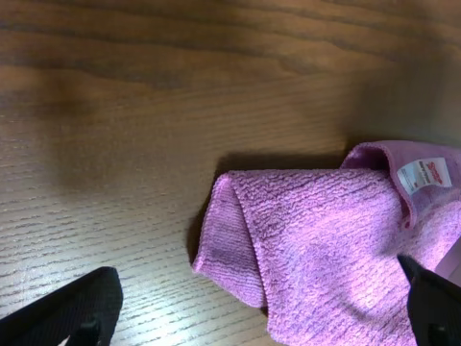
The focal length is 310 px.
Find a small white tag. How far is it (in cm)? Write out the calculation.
Pixel: (423, 173)
Opposite edges: (421, 160), (426, 185)
Size in the image = √((426 − 421)² + (185 − 160)²) = 25 px
True size ≈ 1.8 cm
Distance = focal length × true size / size in the image = 310 × 1.8 / 25 = 22.3 cm
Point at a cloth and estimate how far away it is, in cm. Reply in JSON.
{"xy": [309, 230], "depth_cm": 19.0}
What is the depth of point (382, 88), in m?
0.23
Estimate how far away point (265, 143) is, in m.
0.20
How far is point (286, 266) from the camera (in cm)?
17.5
